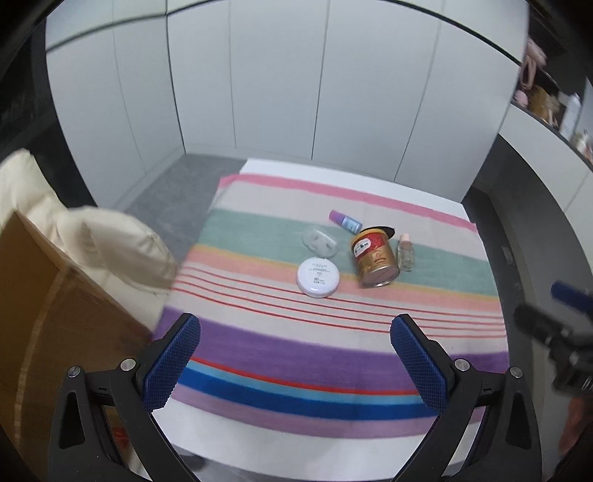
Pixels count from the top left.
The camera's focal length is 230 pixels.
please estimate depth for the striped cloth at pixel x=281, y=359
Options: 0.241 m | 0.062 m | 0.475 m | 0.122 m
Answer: 0.241 m
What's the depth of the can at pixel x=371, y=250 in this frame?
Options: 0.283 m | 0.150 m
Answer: 0.283 m
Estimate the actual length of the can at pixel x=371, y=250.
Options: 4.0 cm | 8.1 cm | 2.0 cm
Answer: 8.1 cm
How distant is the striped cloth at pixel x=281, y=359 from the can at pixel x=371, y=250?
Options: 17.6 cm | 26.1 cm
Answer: 17.6 cm
